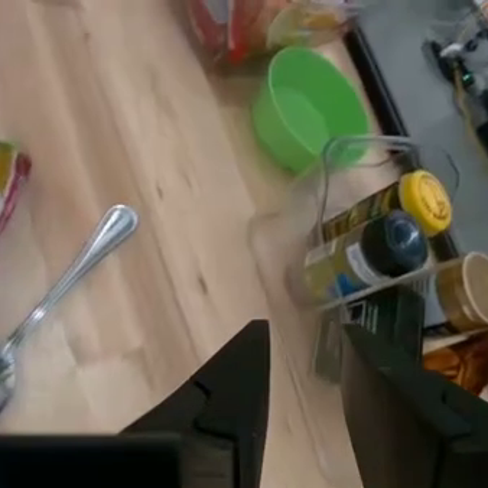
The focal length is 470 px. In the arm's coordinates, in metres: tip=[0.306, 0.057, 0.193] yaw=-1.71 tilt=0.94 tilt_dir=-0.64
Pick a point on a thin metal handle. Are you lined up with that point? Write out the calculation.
Thin metal handle: pixel (116, 225)
Going straight down, the gripper lands at: (84, 423)
Offset right in the image: about 0.000 m
Offset up in the image: about 0.128 m
Image right, in the arm's axes = (cos(yaw), sin(yaw)) = (cos(-1.71), sin(-1.71)) = (-0.139, -0.990)
Image up, in the arm's axes = (-sin(yaw), cos(yaw)) = (0.990, -0.139)
Move = offset right * image right + offset up * image up = 0.000 * (-0.139, -0.990) + 0.128 * (0.990, -0.139) = (0.127, -0.018) m
New position = tip + move = (0.306, 0.057) + (0.127, -0.018) = (0.433, 0.039) m
Length of the move = sqrt(0.127^2 + (-0.018)^2) = 0.128 m
Lined up (within 0.02 m)? 0.128 >= 0.02, so no
